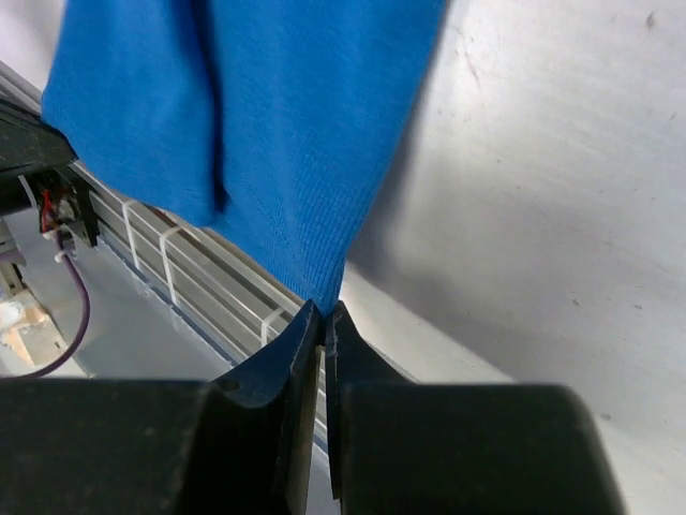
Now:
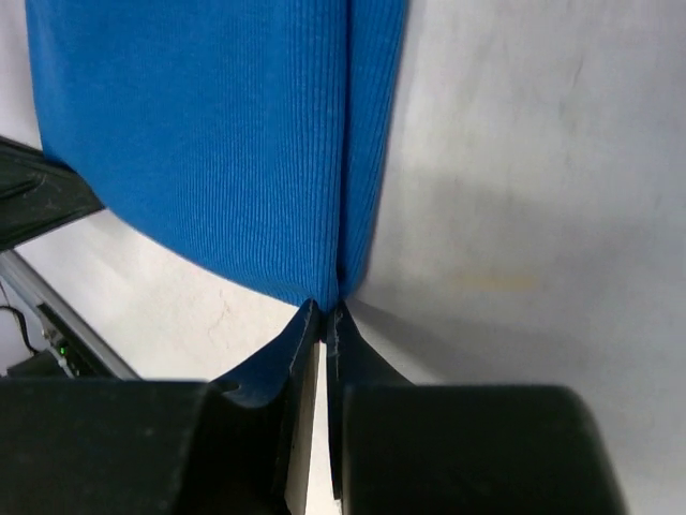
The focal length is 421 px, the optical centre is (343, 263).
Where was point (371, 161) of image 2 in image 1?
moved
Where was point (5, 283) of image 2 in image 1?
out of view
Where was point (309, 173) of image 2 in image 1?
moved
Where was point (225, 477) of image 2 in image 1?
on the gripper
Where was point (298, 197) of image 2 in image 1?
moved
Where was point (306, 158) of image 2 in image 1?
moved
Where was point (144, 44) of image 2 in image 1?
out of view
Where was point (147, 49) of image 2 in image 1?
out of view
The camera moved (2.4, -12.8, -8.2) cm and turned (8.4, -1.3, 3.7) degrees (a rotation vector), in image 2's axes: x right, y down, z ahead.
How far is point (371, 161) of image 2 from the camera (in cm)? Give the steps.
In image 1: it moved, so can't triangulate
Depth ≈ 12.0 cm
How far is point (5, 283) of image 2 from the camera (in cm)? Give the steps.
In image 1: out of view, so can't triangulate
Depth ≈ 63.4 cm
